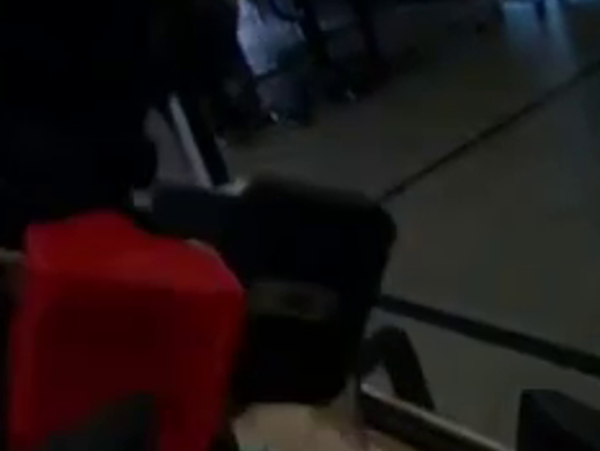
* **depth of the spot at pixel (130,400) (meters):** 0.10
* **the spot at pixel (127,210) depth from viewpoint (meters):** 0.21
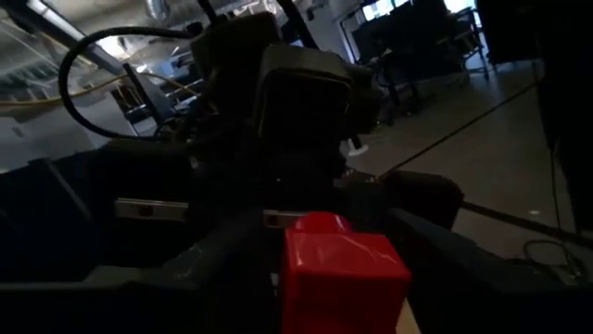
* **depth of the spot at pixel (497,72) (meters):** 4.71
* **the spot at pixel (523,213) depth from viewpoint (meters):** 1.80
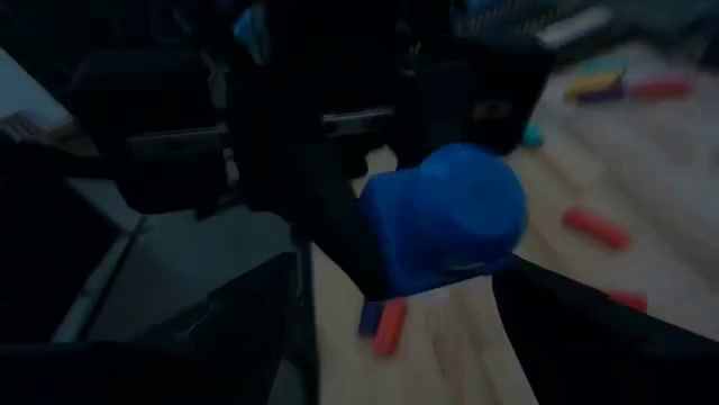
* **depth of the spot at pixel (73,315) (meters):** 2.23
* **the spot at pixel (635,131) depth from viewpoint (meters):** 0.56
